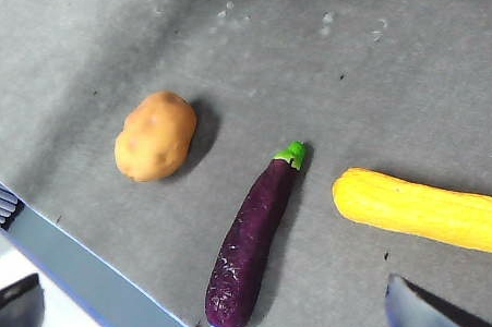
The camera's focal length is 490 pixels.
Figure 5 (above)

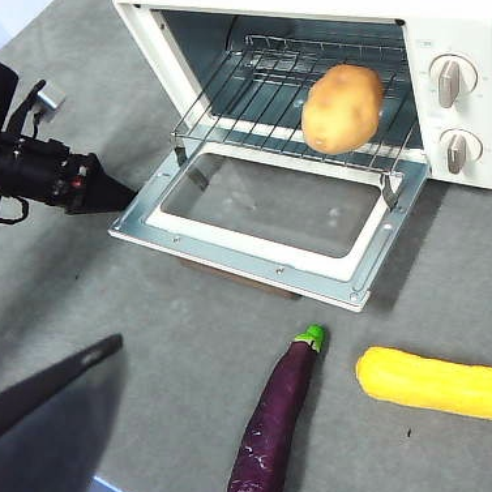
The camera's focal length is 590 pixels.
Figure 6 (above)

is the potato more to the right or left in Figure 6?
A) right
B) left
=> A
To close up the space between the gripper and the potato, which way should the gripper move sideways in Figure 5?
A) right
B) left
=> B
